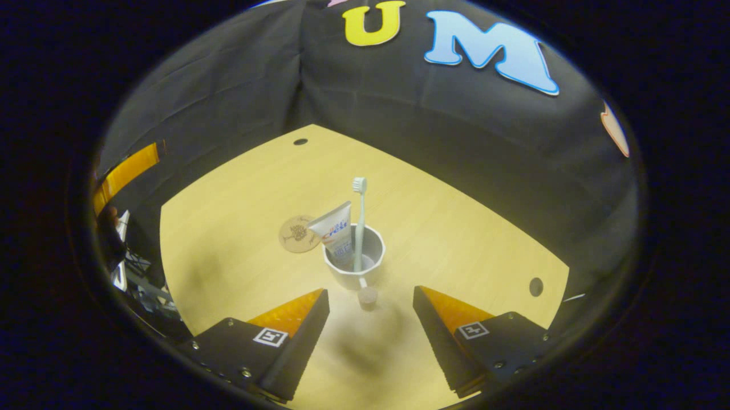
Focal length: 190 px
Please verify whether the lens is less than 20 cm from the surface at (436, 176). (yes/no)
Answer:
no
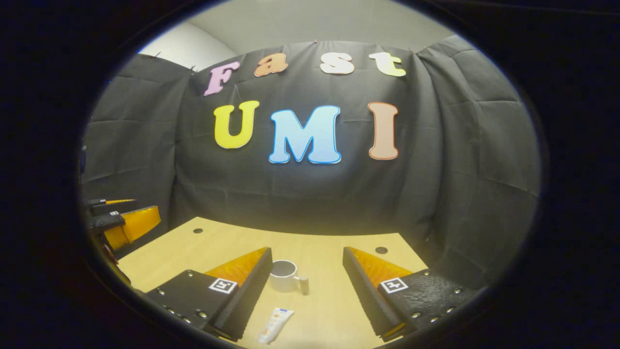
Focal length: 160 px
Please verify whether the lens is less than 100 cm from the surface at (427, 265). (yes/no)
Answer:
yes
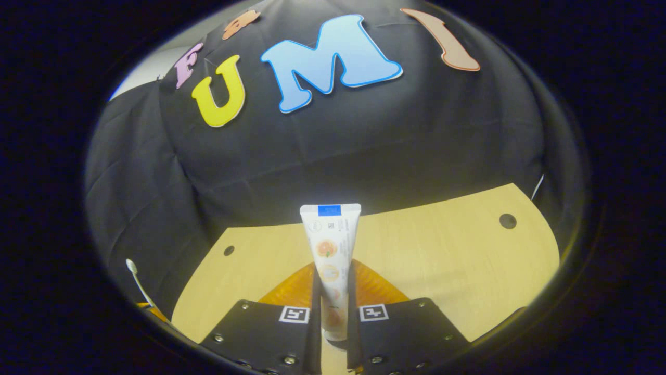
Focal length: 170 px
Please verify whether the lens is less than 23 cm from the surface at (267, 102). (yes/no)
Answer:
no
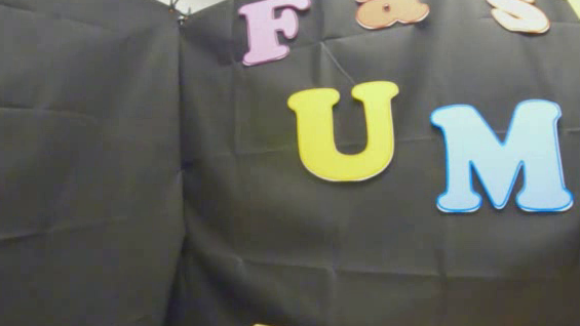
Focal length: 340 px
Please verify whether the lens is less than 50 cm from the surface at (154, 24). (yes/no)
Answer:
no
